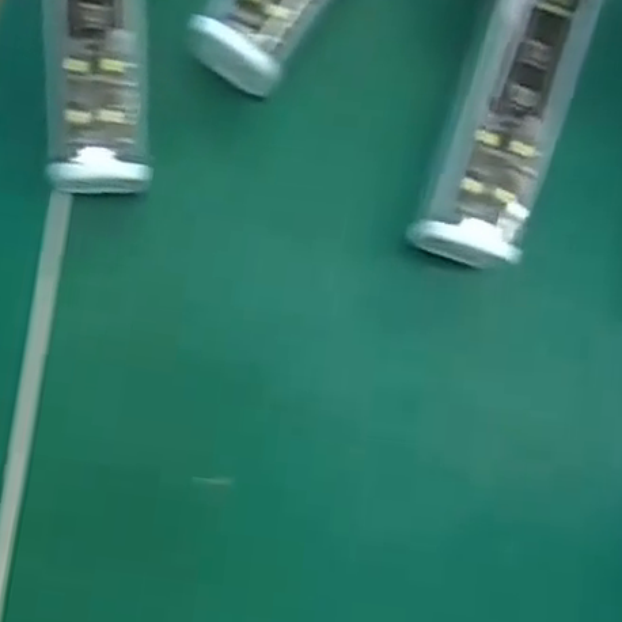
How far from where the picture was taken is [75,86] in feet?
0.96

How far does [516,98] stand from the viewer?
0.31 meters

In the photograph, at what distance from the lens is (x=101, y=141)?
0.29 m

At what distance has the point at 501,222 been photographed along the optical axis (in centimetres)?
30.4

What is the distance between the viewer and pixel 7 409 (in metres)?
0.31

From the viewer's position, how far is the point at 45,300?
32.0 centimetres

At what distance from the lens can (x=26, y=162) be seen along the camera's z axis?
1.024ft

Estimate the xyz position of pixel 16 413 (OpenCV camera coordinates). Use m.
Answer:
(-0.101, 0.035, 0.314)

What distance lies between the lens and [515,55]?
30.8cm

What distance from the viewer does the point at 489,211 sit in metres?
0.31
